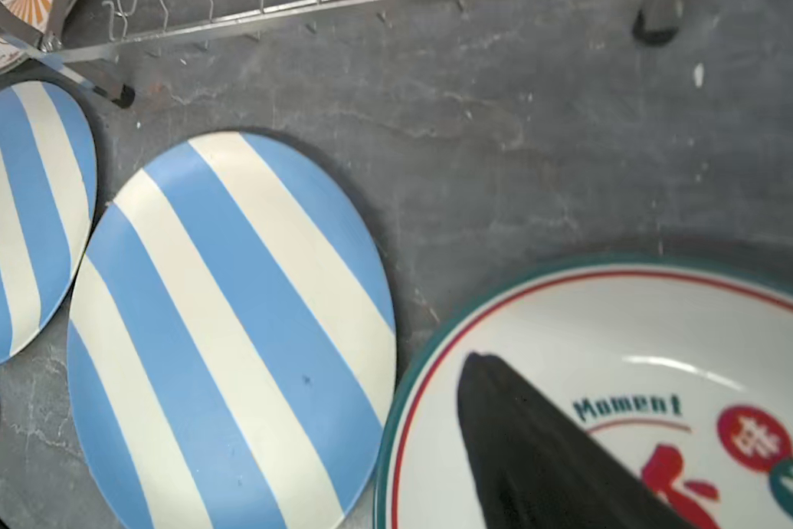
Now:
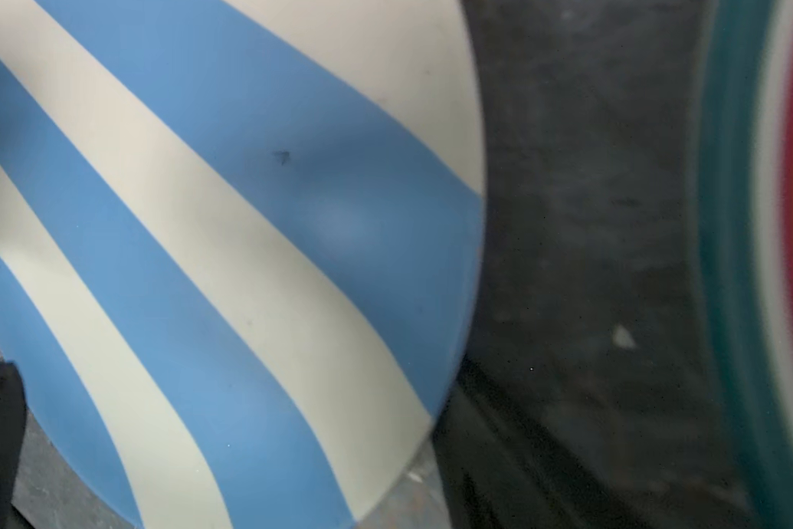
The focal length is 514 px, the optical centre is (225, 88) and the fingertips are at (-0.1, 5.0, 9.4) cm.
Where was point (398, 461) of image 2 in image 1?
out of view
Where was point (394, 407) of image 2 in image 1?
[331, 502]
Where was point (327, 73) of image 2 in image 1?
[339, 355]
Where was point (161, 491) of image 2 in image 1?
[173, 527]
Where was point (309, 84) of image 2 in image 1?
[329, 356]
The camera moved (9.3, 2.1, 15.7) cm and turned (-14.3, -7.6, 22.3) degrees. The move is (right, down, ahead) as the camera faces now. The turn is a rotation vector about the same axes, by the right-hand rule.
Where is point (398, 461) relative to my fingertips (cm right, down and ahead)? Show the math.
Same point in image 1: out of view, so can't triangulate
Estimated depth ≈ 9.1 cm
Right of the camera ≈ 3.1 cm
Down from the camera ≈ 6.2 cm
Offset = (right, down, depth) - fingertips = (3.1, 6.2, 9.1) - (-0.1, 5.0, 9.4) = (3.2, 1.2, -0.3) cm
Is that point where the fingertips would close? maybe
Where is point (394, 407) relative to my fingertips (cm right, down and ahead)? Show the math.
Same point in image 1: (331, 502)
Lens distortion: small, but non-square pixels can throw off triangulation
Estimated depth ≈ 9.2 cm
Right of the camera ≈ 3.0 cm
Down from the camera ≈ 5.4 cm
Offset = (right, down, depth) - fingertips = (3.0, 5.4, 9.2) - (-0.1, 5.0, 9.4) = (3.1, 0.4, -0.2) cm
Is that point where the fingertips would close? maybe
